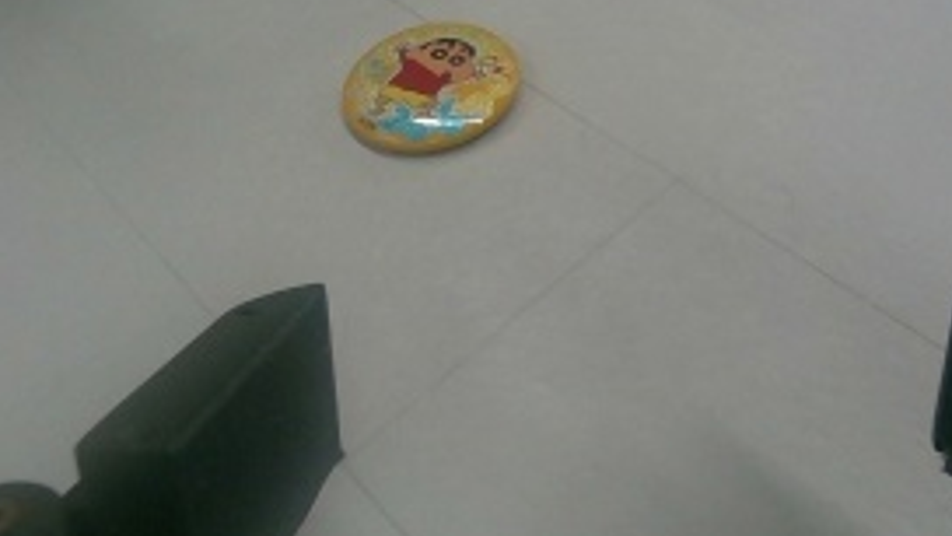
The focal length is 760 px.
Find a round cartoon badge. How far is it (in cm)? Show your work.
Pixel: (435, 78)
Edge pixels: (344, 89), (516, 89)
Size in pixels = 516 - 344 = 172 px
Physical size ≈ 4.3 cm
Depth = focal length * physical size / size in pixels = 760 * 4.3 / 172 = 19.0 cm
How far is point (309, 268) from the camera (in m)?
0.16
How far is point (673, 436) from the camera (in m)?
0.14
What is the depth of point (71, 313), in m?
0.16
